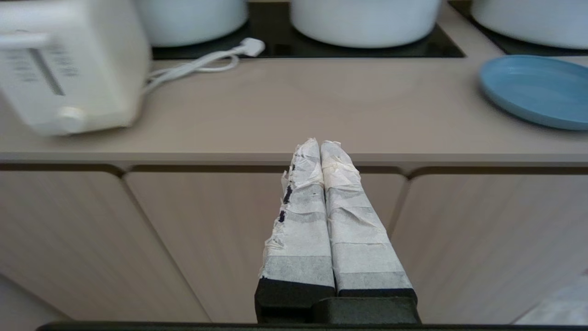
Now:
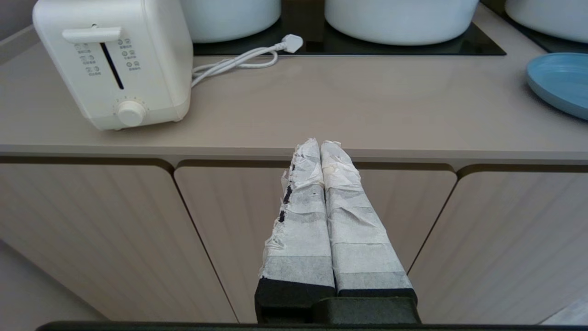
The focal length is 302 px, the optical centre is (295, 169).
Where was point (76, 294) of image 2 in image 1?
[46, 301]
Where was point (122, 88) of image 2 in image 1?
[62, 94]
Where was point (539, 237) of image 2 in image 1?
[499, 239]
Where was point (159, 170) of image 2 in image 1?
[108, 176]
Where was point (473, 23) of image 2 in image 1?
[438, 25]
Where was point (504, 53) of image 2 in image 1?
[464, 55]
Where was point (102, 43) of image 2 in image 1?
[32, 49]
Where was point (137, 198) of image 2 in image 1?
[92, 204]
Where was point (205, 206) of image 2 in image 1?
[161, 211]
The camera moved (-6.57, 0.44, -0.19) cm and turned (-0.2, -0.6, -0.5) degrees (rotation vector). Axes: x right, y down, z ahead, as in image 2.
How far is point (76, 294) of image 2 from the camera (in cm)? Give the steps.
Match in image 1: (46, 301)
Lens distortion: small
Corrected for the turn = (46, 301) rotated by (0.2, 0.6, 0.5) degrees = (51, 296)
Disparity in x = 51 − 76 = -25 px
Pixels from centre = 51 − 295 = -244 px
Depth = (focal length × move right − pixels from centre × move ahead) ÷ disparity = (302 × (-6.57) − (-244) × (-0.19)) ÷ (-25) = (-1984.14 − 46.36) ÷ (-25) = -2030.5 ÷ (-25) = 81.2 cm
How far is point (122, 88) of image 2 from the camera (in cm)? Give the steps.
Match in image 1: (62, 94)
Lens distortion: small
Corrected for the turn = (62, 94) rotated by (0.2, 0.6, 0.5) degrees = (67, 91)
Disparity in x = 67 − 122 = -55 px
Pixels from centre = 67 − 295 = -228 px
Depth = (focal length × move right − pixels from centre × move ahead) ÷ disparity = (302 × (-6.57) − (-228) × (-0.19)) ÷ (-55) = (-1984.14 − 43.32) ÷ (-55) = -2027.46 ÷ (-55) = 36.9 cm
